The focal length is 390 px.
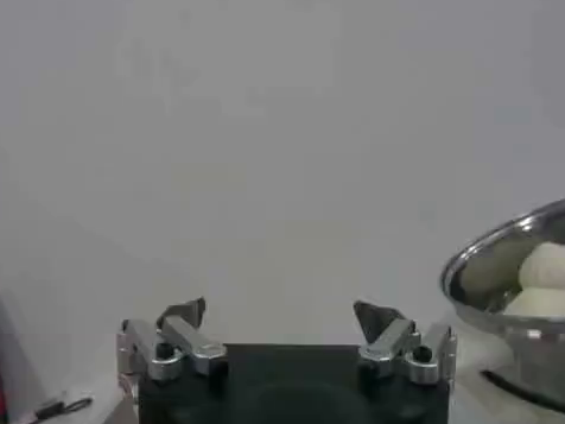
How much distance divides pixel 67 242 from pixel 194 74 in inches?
14.63

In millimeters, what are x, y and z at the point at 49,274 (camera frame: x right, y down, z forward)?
(-424, 114, 687)

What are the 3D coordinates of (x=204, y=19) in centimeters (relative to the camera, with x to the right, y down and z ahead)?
(-12.6, -31.0, 62.2)

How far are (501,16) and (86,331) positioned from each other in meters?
0.864

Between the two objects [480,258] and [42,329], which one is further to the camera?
[42,329]

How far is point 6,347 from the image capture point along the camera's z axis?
709mm

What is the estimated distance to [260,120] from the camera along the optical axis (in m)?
0.634

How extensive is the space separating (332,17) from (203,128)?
10.60 inches

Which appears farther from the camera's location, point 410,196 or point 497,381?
point 410,196

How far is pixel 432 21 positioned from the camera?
0.609m

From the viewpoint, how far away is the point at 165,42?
0.629 m

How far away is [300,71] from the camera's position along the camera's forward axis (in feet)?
2.043

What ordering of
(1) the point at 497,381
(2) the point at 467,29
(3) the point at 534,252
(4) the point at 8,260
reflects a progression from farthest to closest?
(4) the point at 8,260 → (2) the point at 467,29 → (3) the point at 534,252 → (1) the point at 497,381

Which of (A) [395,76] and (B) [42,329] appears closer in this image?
(A) [395,76]

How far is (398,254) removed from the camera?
0.648 metres

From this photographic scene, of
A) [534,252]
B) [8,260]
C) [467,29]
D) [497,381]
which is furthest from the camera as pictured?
[8,260]

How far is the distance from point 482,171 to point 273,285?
1.247ft

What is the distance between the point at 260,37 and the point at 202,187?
25.8cm

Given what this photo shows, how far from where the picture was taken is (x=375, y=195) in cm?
63.8

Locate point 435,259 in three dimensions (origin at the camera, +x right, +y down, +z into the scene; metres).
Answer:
(0.247, 0.077, 0.647)

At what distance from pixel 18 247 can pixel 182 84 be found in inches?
16.59

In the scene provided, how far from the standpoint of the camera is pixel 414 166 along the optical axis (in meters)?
0.630

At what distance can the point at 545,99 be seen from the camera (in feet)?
2.004
